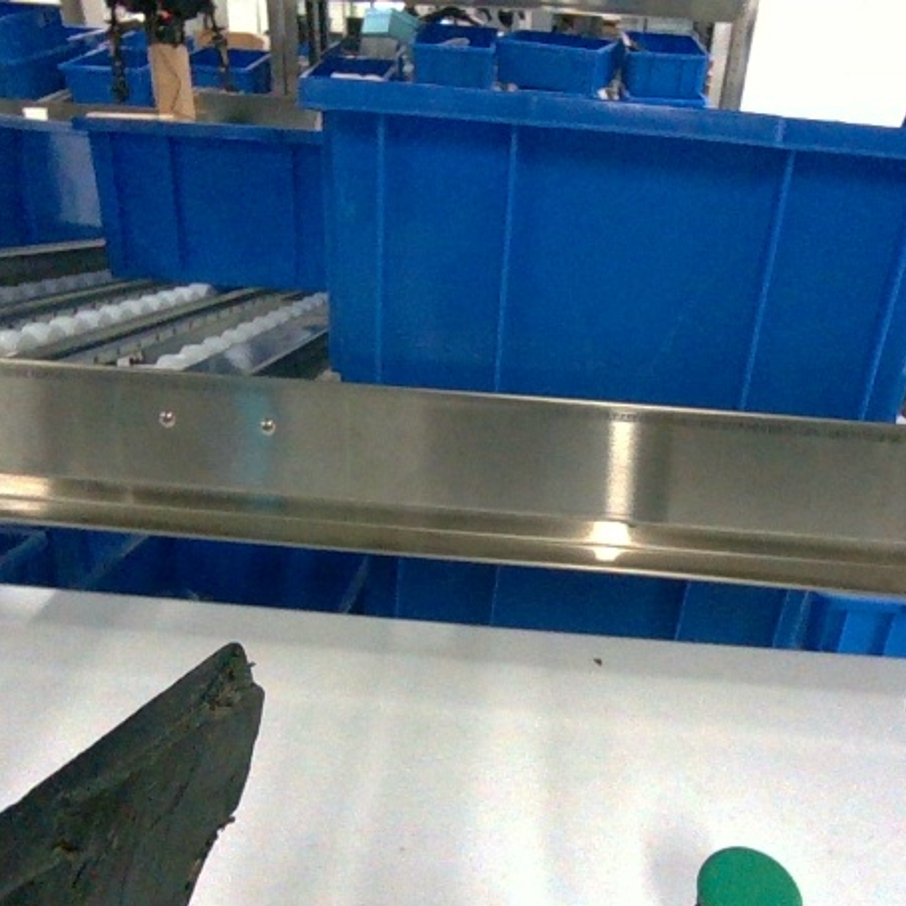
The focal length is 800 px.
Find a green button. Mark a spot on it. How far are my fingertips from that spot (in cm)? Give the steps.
Where the fingertips would meet: pixel (586, 674), depth ≈ 10.1 cm
Green button: pixel (747, 901), depth ≈ 28.6 cm
Ahead = object depth − fingertip depth = 28.6 − 10.1 = 18.5 cm
Right of the fingertips ≈ 7.5 cm
Down from the fingertips ≈ 12.4 cm
Distance = √(ahead² + right² + down²) = √(18.5² + 7.5² + 12.4²) = 23.5 cm
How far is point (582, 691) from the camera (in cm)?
48.6
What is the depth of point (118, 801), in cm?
7.3
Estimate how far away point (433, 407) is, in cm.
42.2
